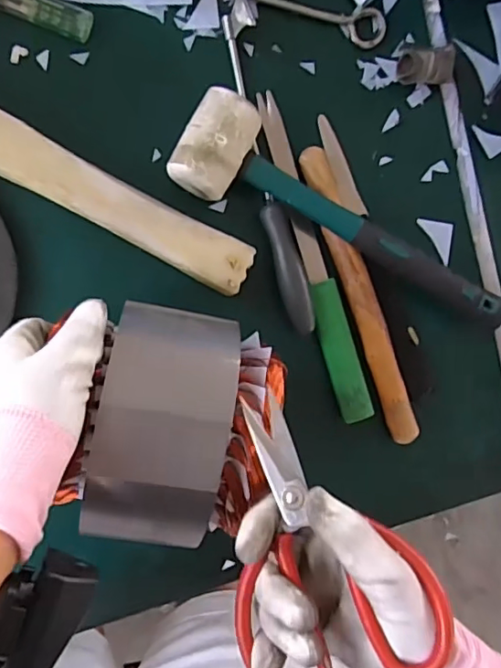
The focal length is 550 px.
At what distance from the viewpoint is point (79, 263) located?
0.400 m

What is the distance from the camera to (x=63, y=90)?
421mm

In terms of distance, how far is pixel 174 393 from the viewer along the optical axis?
303 millimetres

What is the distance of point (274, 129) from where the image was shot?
44.3 cm

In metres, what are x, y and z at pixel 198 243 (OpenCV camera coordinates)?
(-0.038, -0.067, 0.408)

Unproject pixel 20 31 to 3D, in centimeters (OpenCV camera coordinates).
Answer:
(-17.0, -22.3, 40.9)

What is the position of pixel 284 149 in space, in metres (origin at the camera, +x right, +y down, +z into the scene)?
(0.027, -0.146, 0.443)

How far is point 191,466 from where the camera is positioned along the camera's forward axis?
0.975ft

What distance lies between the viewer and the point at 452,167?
0.470 m

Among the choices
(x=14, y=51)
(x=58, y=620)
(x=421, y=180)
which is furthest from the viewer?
(x=421, y=180)

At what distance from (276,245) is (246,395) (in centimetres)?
15.0

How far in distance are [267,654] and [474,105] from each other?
0.438m

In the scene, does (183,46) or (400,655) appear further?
(183,46)

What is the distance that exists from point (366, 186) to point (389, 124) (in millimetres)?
55

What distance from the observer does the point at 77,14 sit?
0.413 m

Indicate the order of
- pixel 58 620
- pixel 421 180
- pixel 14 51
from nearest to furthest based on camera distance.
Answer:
pixel 58 620
pixel 14 51
pixel 421 180

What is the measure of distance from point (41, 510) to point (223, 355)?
4.93 inches

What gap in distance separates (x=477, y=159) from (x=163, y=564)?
42.6 centimetres

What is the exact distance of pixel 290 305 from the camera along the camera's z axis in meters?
0.436

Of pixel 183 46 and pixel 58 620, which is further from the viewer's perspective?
pixel 183 46

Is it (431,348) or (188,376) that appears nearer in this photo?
(188,376)

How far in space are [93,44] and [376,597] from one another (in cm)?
42.0

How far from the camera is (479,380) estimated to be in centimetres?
46.7
